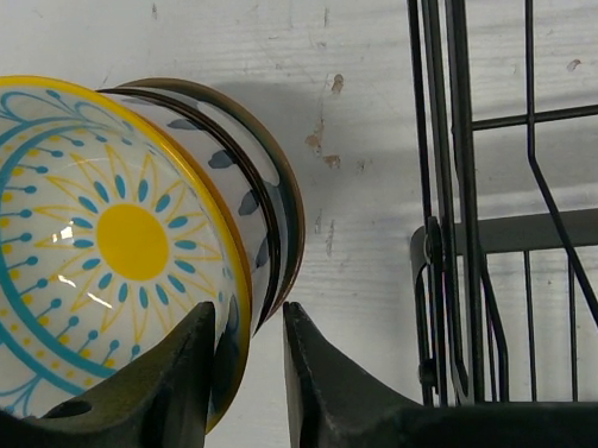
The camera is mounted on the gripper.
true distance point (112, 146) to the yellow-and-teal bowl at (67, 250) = 4.9 centimetres
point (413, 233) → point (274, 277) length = 10.7 centimetres
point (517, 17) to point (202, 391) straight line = 20.2 centimetres
